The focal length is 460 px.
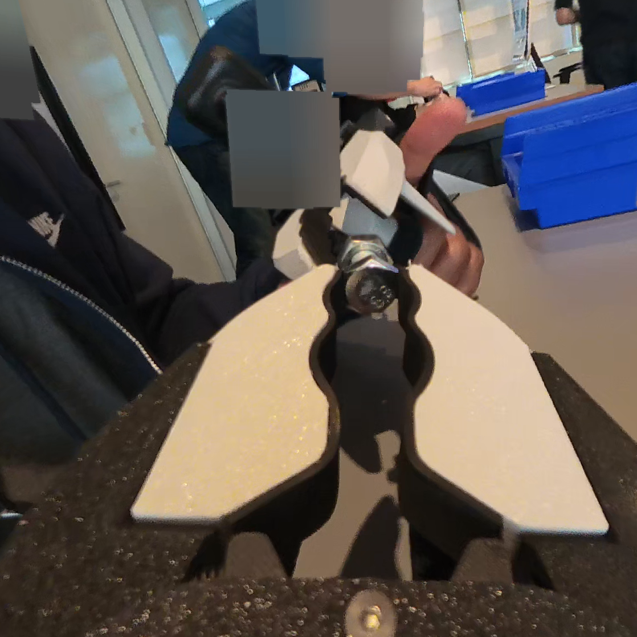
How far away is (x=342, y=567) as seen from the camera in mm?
200

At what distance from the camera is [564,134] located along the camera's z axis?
1.329ft

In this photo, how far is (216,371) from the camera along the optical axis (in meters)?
0.091

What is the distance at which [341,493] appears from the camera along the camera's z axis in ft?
0.778

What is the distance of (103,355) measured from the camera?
0.323 m

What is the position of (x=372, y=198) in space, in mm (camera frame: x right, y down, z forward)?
(20, -42, 156)

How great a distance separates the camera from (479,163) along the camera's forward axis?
67.43 inches

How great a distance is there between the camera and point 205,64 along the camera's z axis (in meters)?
0.242

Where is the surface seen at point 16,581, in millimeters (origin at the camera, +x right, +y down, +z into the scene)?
(-36, 32, 62)

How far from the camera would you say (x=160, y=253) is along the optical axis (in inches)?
109.68

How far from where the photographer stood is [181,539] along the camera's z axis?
2.53 inches

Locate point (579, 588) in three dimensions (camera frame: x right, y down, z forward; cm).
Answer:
(3.3, 3.3, 5.5)
